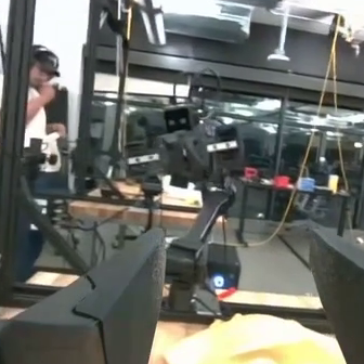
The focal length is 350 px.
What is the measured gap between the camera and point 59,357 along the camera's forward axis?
0.156 feet

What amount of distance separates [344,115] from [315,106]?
1.362 ft

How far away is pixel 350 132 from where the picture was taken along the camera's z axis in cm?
455.6

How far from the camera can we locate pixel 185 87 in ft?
15.293

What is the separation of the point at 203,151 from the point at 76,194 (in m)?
1.508

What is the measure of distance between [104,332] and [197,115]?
0.526 metres

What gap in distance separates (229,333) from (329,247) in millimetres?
563

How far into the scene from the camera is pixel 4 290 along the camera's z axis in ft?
2.337

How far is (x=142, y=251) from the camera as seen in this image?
3.48 inches

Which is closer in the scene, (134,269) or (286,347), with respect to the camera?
(134,269)

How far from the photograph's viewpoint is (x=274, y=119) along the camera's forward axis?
4.605 metres

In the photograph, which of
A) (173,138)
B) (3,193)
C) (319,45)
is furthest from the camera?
(319,45)

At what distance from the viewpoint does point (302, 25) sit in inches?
176.54

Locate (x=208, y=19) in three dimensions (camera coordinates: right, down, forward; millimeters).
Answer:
(316, -1910, 4101)

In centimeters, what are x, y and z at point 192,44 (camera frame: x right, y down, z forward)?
(14.1, -179.2, 460.4)

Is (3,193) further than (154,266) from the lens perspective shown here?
Yes

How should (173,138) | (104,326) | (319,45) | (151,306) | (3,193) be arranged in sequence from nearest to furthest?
(104,326) → (151,306) → (173,138) → (3,193) → (319,45)

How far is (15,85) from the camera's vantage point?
68.5cm

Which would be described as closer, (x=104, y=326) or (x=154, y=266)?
(x=104, y=326)

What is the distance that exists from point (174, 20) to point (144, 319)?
457.9cm

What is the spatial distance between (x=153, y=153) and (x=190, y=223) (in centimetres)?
113.6

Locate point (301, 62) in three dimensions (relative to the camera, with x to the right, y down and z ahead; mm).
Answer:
(1588, -1589, 4538)

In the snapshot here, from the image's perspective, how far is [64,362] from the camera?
1.94 inches
